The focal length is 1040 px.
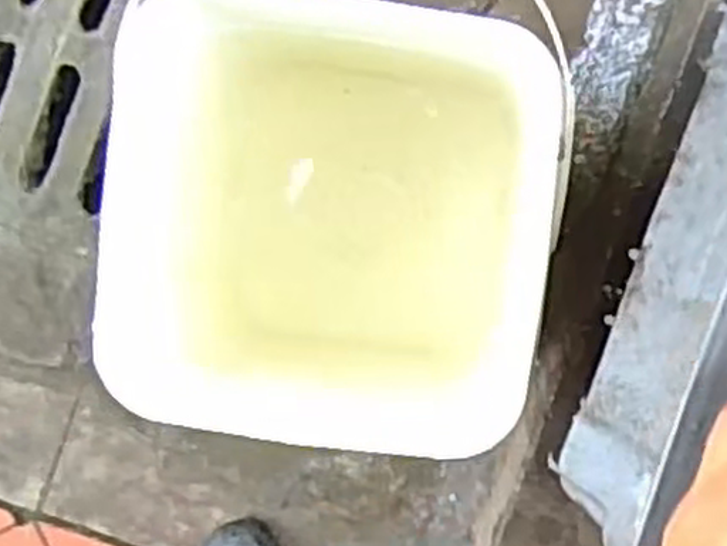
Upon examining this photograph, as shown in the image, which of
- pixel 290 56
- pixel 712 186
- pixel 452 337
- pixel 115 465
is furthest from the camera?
pixel 115 465

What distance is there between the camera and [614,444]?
1.758ft

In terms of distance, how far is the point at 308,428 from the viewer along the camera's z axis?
2.018 feet

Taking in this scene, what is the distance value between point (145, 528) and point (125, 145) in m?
0.426

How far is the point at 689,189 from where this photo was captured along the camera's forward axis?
52.7 centimetres

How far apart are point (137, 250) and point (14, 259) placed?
1.052 feet

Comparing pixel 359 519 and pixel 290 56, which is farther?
pixel 359 519

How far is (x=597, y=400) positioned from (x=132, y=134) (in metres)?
0.297

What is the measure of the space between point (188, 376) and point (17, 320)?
11.79 inches

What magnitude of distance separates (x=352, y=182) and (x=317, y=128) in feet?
0.160

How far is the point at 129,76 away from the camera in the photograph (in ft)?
1.956

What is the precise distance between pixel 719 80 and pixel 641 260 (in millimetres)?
103

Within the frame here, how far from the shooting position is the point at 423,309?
2.659 ft

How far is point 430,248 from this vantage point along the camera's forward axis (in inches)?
31.40

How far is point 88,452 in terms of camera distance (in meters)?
0.902

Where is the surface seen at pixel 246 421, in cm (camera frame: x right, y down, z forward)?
(-6.8, 8.7, 62.4)

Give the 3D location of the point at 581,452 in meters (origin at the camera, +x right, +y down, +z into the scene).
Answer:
(0.118, 0.097, 0.555)

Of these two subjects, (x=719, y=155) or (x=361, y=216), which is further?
(x=361, y=216)

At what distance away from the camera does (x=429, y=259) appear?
31.52 inches

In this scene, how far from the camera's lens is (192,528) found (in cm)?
90.6

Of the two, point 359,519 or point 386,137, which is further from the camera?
point 359,519

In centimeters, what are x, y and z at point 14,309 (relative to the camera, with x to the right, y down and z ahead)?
(-28.5, 3.0, 88.9)

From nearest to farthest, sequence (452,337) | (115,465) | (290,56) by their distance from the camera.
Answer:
1. (290,56)
2. (452,337)
3. (115,465)
